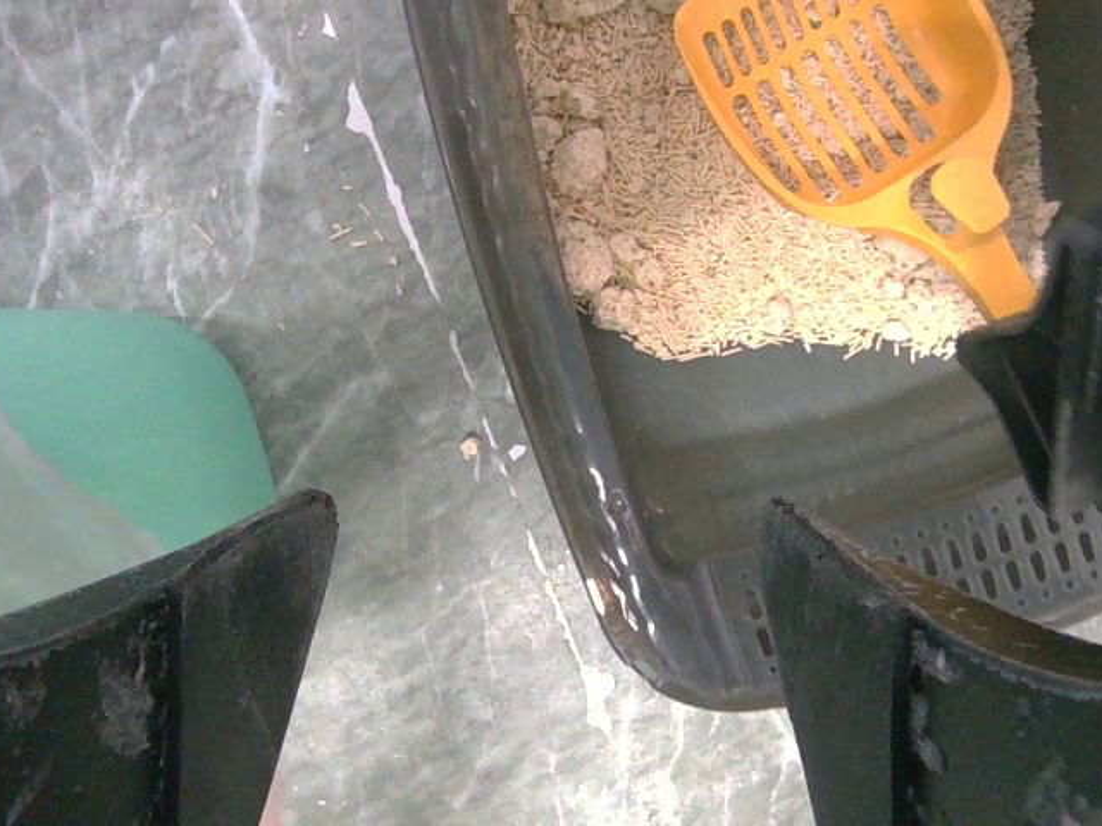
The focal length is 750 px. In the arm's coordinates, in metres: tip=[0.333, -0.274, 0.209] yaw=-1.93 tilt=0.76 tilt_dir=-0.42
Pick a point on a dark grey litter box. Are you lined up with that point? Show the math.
Dark grey litter box: pixel (672, 443)
Spot straight below the gripper: (535, 423)
Error right in the image ≈ 0.063 m
Error up in the image ≈ -0.018 m
Image right, in the arm's axes = (cos(yaw), sin(yaw)) = (cos(-1.93), sin(-1.93)) = (-0.352, -0.936)
Image up, in the arm's axes = (-sin(yaw), cos(yaw)) = (0.936, -0.352)
Move = error right · image right + error up · image up = 0.063 · (-0.352, -0.936) + (-0.018) · (0.936, -0.352) = (-0.039, -0.053) m
Target = tip + move = (0.333, -0.274) + (-0.039, -0.053) = (0.294, -0.327) m
Length of the move = √((-0.039)² + (-0.053)²) = 0.066 m
Lined up (within 0.02 m)? 0.066 ≥ 0.02, so no
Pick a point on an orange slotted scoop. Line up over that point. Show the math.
Orange slotted scoop: pixel (854, 86)
Spot straight below the gripper: (535, 423)
Error right in the image ≈ 0.126 m
Error up in the image ≈ 0.132 m
Image right, in the arm's axes = (cos(yaw), sin(yaw)) = (cos(-1.93), sin(-1.93)) = (-0.352, -0.936)
Image up, in the arm's axes = (-sin(yaw), cos(yaw)) = (0.936, -0.352)
Move = error right · image right + error up · image up = 0.126 · (-0.352, -0.936) + 0.132 · (0.936, -0.352) = (0.079, -0.164) m
Target = tip + move = (0.333, -0.274) + (0.079, -0.164) = (0.412, -0.438) m
Length of the move = √(0.079² + (-0.164)²) = 0.182 m
Lined up to begin with (within 0.02 m)? 0.182 ≥ 0.02, so no
